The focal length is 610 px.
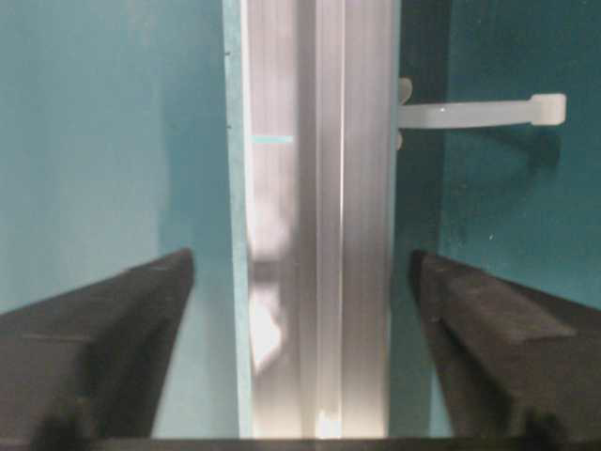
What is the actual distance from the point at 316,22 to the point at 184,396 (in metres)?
0.128

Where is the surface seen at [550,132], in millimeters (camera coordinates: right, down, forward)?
(67, -27, 161)

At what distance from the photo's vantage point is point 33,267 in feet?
0.594

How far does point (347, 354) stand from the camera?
12.4 cm

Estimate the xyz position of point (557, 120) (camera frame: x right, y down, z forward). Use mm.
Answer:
(64, -28, 150)

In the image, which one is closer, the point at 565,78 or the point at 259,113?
the point at 259,113

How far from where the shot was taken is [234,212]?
17.3 centimetres

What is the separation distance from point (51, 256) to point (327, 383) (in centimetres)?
9.8

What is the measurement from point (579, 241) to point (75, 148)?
142mm

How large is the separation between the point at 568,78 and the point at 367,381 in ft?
0.310

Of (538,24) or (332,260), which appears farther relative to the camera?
(538,24)

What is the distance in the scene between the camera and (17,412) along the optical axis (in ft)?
0.234

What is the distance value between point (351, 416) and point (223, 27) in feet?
0.337

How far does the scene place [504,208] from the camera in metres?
0.167

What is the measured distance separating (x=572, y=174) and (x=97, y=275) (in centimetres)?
13.7

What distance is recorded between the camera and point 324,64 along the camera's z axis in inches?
4.40

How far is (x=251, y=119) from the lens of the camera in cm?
11.2

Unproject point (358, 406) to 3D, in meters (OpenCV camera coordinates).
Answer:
(0.013, 0.036, 0.126)

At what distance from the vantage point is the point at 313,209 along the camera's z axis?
0.386ft

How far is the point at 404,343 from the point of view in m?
0.182

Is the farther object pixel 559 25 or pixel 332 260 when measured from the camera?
pixel 559 25
